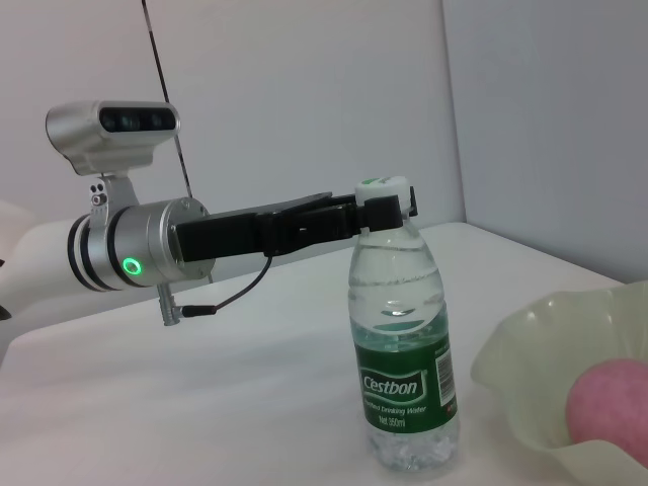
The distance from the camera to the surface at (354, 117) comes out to 804 mm.
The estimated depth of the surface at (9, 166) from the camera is 703 mm.
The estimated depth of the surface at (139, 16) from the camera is 703 mm.
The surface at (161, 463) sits 437 mm from the camera.
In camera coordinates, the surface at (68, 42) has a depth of 682 mm.
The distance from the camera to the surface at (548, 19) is 626 mm.
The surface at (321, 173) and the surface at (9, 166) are 369 mm apart.
